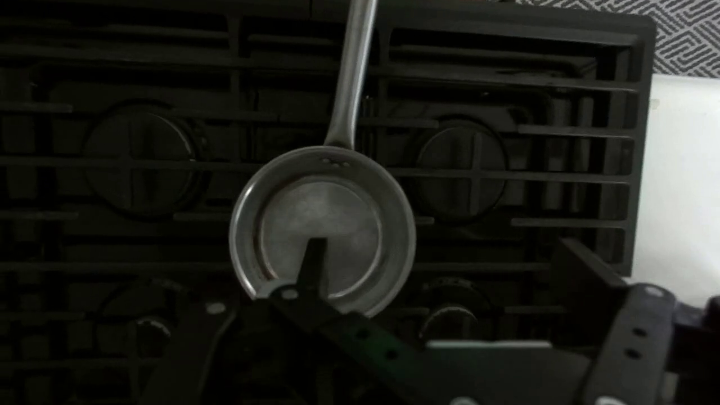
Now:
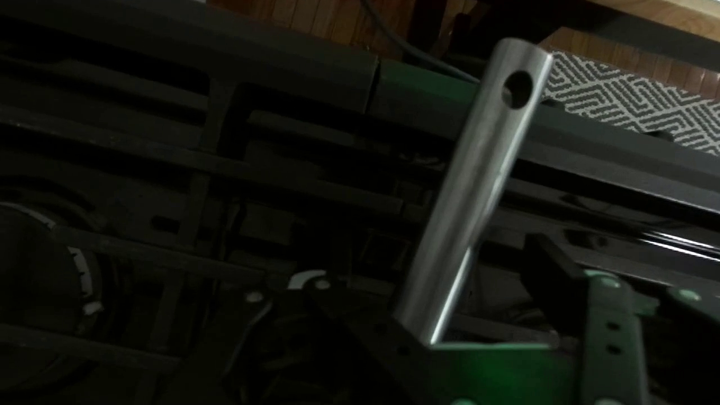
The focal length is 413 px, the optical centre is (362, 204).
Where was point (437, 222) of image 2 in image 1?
[346, 58]
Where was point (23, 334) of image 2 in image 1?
[172, 164]
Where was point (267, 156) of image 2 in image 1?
[264, 59]
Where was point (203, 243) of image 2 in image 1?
[243, 109]
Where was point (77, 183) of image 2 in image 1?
[165, 97]
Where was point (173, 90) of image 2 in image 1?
[206, 31]
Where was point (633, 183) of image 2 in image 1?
[467, 28]
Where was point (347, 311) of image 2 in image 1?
on the gripper
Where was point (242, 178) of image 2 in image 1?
[255, 67]
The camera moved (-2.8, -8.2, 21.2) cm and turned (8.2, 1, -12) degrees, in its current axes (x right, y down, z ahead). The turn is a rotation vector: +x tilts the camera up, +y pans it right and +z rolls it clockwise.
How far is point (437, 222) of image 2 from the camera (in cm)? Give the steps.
In image 1: (346, 58)
Lens distortion: small
Without the rotation = (346, 58) rotated by (-8.2, -1, 12) degrees = (363, 120)
Shift in y = 120 - 222 = -102 px
Pixels from centre = 120 - 204 = -84 px
Depth = (focal length * move down - pixels from centre * move ahead) / shift = (413 * (-8.2) - (-84) * 21.2) / (-102) = (-3386.6 - (-1780.8)) / (-102) = -1605.8 / (-102) = 15.7 cm
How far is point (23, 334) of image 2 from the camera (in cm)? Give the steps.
In image 1: (172, 164)
Lens distortion: small
Without the rotation = (172, 164) rotated by (-8.2, -1, 12) degrees = (172, 183)
Shift in y = 183 - 334 = -151 px
Pixels from centre = 183 - 204 = -21 px
Depth = (focal length * move down - pixels from centre * move ahead) / shift = (413 * (-8.2) - (-21) * 21.2) / (-151) = (-3386.6 - (-445.2)) / (-151) = -2941.4 / (-151) = 19.5 cm
